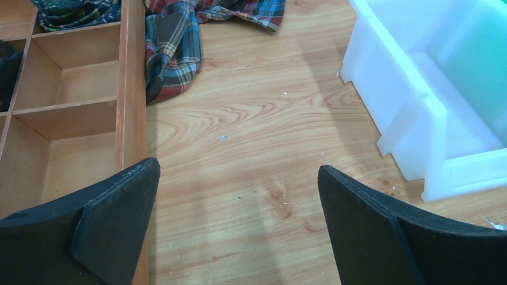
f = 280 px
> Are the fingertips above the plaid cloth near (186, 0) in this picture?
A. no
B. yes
A.
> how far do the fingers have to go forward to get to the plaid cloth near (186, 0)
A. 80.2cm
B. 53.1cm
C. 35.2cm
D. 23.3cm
D.
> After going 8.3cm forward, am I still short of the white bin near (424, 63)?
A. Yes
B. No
A.
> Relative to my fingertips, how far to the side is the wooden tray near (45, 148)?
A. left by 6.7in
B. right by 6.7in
A.
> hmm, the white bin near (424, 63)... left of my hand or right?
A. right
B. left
A.
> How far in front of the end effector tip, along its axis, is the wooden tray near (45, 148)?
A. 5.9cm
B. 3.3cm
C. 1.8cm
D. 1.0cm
A.
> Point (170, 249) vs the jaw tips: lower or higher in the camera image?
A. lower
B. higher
A.
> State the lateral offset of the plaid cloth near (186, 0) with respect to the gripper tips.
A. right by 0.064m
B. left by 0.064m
B.
